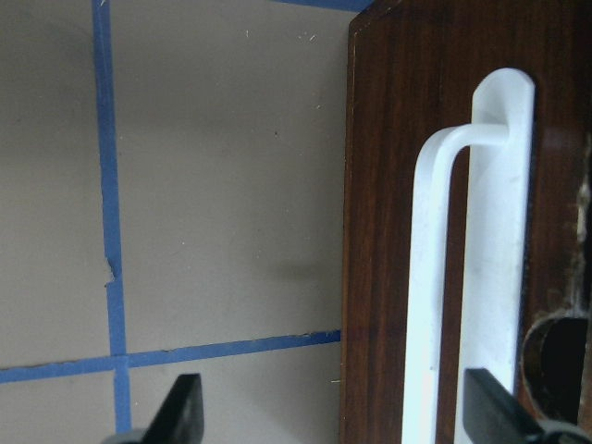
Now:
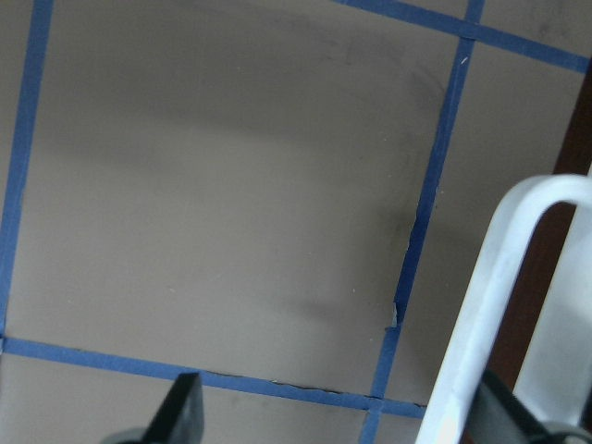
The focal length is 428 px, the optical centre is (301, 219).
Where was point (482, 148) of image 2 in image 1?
[150, 86]
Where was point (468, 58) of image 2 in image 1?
[106, 1]
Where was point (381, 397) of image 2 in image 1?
[123, 353]
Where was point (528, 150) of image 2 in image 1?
[200, 80]
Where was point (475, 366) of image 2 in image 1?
moved
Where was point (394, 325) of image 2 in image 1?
[113, 279]
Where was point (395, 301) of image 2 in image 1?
[106, 256]
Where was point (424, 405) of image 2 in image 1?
[172, 349]
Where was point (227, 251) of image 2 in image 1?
out of view
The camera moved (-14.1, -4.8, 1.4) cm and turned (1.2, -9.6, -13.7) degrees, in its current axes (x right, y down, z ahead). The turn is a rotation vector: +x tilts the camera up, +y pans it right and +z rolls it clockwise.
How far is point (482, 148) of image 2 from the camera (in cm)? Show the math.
Same point in image 1: (150, 86)
Lens distortion: small
Corrected for the turn = (150, 86) rotated by (-1.2, 9.6, 13.7) degrees = (259, 78)
Disparity in x = 259 - 482 = -223 px
Pixels from centre = 259 - 301 = -42 px
Depth = (focal length * move right - pixels from centre * move ahead) / disparity = (428 * (-14.1) - (-42) * 1.4) / (-223) = (-6034.8 - (-58.8)) / (-223) = -5976 / (-223) = 26.8 cm
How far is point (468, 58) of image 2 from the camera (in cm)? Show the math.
Same point in image 1: (106, 1)
Lens distortion: small
Corrected for the turn = (106, 1) rotated by (-1.2, 9.6, 13.7) degrees = (239, -7)
Disparity in x = 239 - 468 = -229 px
Pixels from centre = 239 - 301 = -62 px
Depth = (focal length * move right - pixels from centre * move ahead) / disparity = (428 * (-14.1) - (-62) * 1.4) / (-229) = (-6034.8 - (-86.8)) / (-229) = -5948 / (-229) = 26.0 cm
